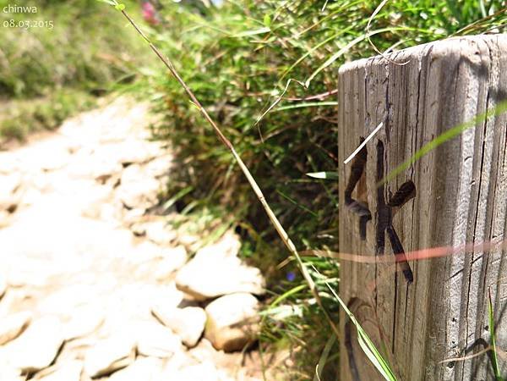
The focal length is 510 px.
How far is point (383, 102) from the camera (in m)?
0.69
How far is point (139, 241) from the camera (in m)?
1.55
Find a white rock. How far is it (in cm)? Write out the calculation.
Position in the image: (219, 273)
Opposite edges: (177, 273), (259, 272)
Span in the image = √((259 - 177)² + (273 - 272)²) = 82 px
Physical span ≈ 20.0 cm
Depth = focal length × physical span / span in the image = 510 × 20.0 / 82 = 124.4 cm
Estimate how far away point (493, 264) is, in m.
0.65
